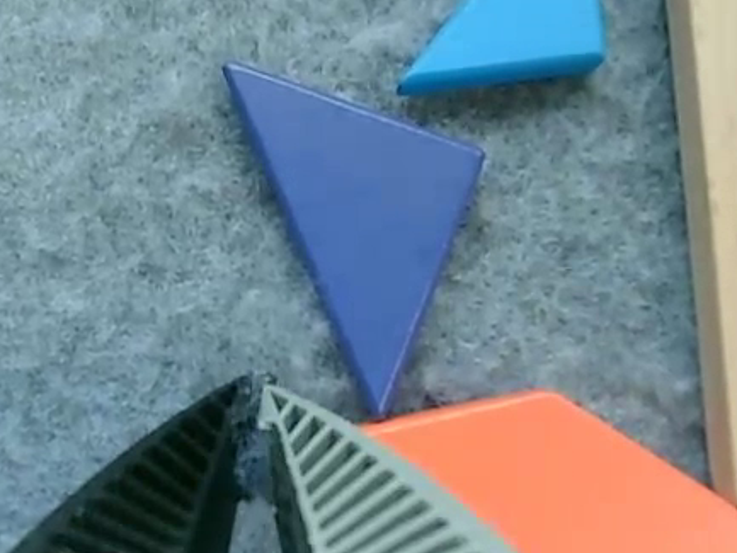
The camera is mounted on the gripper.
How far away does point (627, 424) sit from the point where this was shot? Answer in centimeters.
13.4cm.
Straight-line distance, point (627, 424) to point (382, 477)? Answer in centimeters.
5.4cm.
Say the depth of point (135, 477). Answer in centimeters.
10.0cm.
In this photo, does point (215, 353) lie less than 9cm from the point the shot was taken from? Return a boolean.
False
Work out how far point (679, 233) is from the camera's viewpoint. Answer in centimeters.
13.7cm.
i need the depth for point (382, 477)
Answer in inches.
3.9in.
